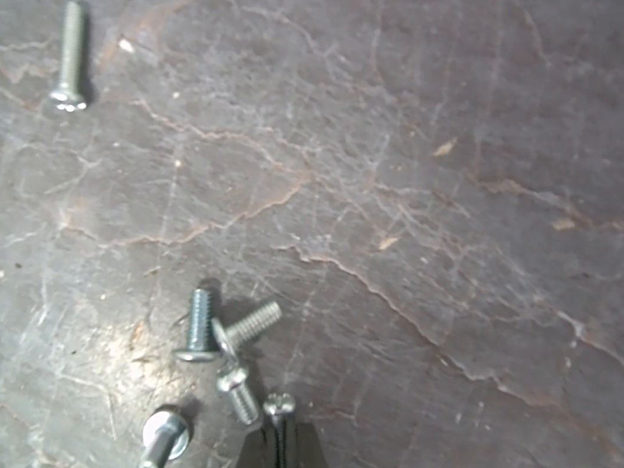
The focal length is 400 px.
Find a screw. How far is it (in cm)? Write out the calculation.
Location: (65, 93)
Edge pixels: (65, 6), (68, 111)
Size in the image = sqrt((68 - 65)^2 + (111 - 6)^2) = 105 px
Actual size ≈ 2.4 cm
Distance = focal length * actual size / size in the image = 400 * 2.4 / 105 = 9.1 cm
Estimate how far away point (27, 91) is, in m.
0.10
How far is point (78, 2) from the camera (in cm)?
9.6
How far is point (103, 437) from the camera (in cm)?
10.2
